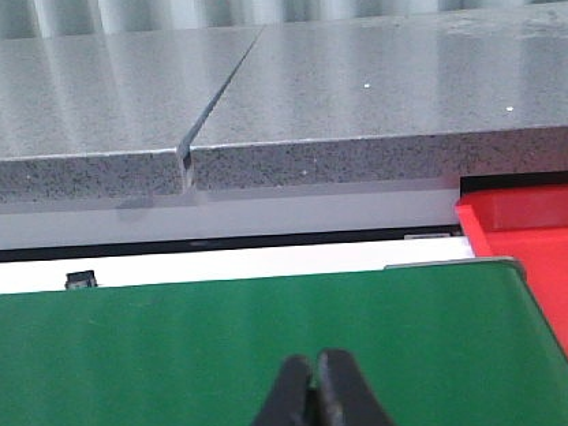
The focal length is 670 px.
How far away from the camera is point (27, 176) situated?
1.809ft

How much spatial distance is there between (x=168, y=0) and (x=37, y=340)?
33.77 inches

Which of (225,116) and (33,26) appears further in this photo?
(33,26)

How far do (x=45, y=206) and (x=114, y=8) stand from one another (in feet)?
2.077

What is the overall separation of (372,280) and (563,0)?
858mm

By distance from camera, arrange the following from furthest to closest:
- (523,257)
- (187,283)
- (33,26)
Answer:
1. (33,26)
2. (523,257)
3. (187,283)

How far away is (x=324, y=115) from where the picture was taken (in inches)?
23.08

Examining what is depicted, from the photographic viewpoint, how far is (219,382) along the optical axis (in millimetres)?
306

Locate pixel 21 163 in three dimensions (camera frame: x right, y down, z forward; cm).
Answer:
(-20.8, -3.9, 54.6)

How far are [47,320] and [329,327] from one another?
6.06 inches

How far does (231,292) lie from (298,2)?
32.84 inches

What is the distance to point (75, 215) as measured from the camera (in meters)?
0.577

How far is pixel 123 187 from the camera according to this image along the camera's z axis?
1.806 feet

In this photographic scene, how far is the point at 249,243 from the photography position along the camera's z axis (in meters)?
0.581

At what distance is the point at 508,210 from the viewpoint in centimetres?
54.3

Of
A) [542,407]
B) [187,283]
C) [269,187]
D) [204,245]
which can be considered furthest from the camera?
[204,245]

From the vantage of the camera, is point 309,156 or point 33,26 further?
point 33,26

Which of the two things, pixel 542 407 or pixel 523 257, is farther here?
pixel 523 257

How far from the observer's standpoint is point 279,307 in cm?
35.8

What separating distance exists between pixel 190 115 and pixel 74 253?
15.9 cm

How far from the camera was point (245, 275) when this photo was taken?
0.536 m

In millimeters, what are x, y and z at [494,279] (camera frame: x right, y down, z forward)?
(115, 36, 363)

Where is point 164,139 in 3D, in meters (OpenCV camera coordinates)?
(-0.098, -0.060, 0.557)
